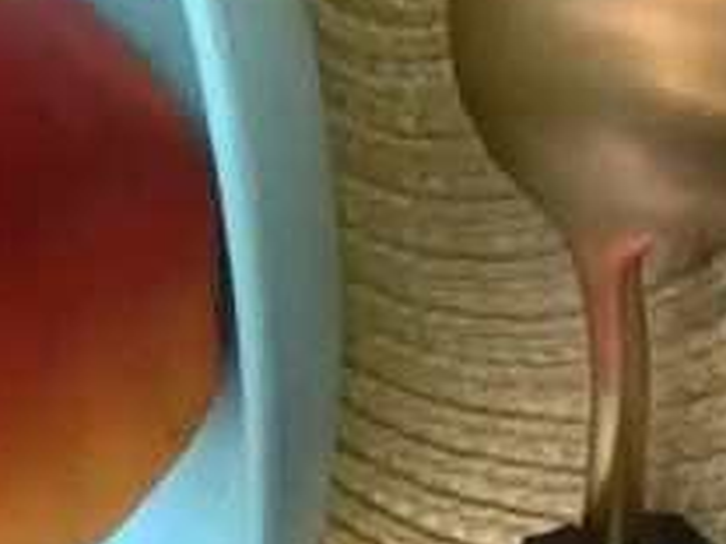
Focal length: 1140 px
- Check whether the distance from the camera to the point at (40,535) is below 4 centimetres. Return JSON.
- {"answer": false}
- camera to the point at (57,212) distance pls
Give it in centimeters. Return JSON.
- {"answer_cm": 9.9}
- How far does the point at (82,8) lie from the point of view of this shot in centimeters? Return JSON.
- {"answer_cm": 11.7}
